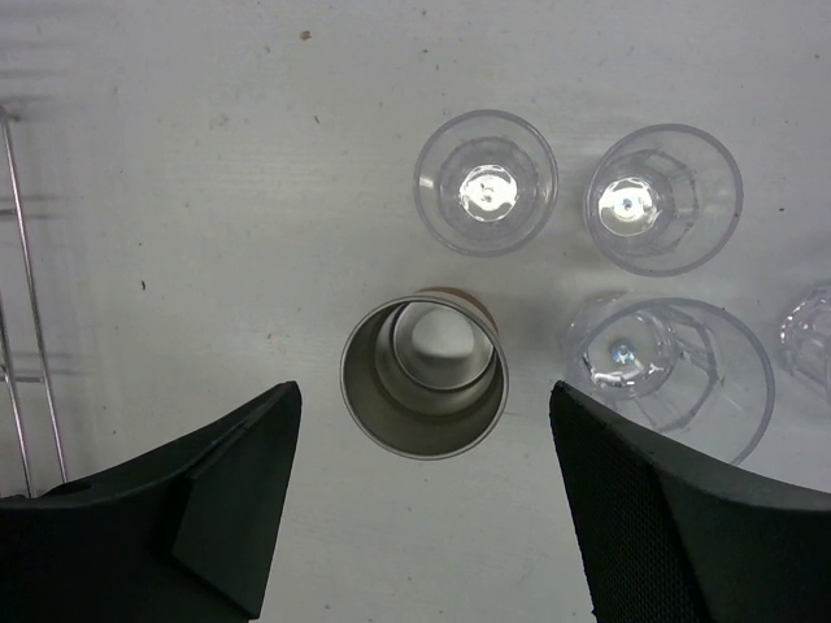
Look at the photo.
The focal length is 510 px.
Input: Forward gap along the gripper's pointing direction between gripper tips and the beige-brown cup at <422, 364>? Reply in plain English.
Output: The approach-axis offset between the TCP and the beige-brown cup at <422, 364> is 9.9 cm.
